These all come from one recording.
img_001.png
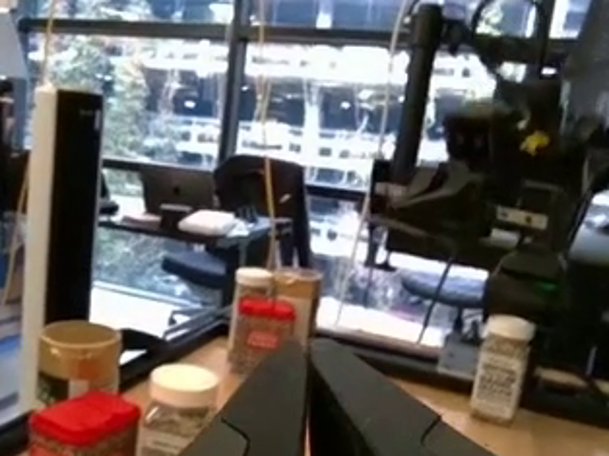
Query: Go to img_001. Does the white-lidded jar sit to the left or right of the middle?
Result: right
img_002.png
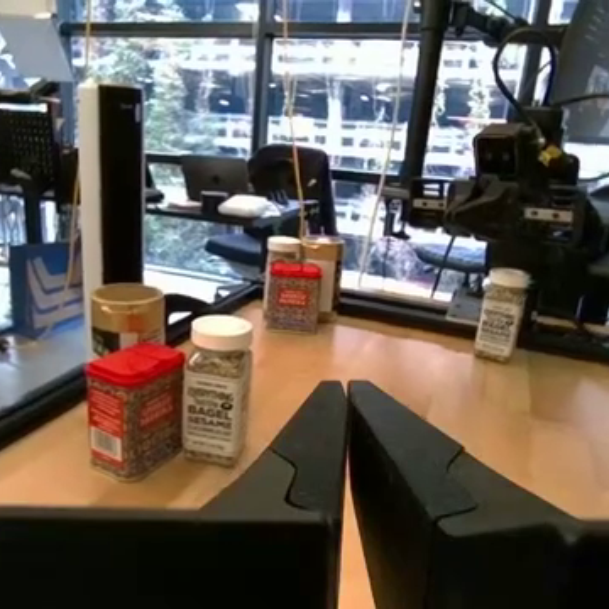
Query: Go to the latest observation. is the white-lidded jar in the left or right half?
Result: right
